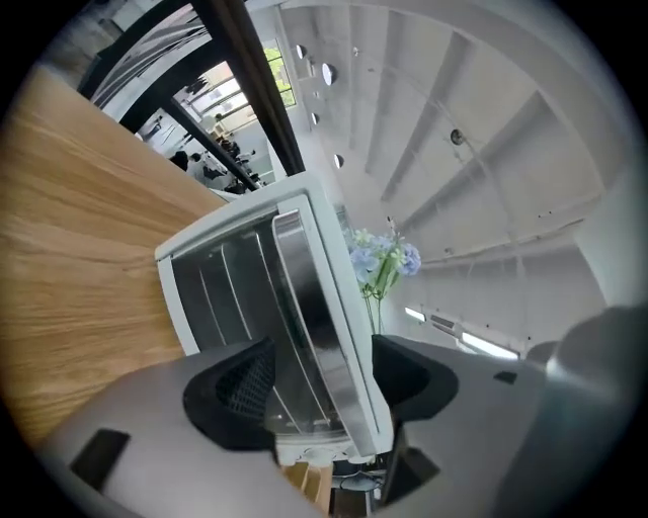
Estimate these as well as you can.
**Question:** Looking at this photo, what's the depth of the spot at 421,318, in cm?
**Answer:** 366.7 centimetres

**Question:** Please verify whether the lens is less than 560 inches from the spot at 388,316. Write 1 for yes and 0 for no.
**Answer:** 1

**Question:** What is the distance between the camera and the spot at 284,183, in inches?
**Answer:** 5.7 inches

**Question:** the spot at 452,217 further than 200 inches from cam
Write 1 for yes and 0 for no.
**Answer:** 0

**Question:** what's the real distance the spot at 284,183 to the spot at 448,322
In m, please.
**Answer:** 3.752 metres

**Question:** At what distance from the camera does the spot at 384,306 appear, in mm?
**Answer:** 5806 millimetres

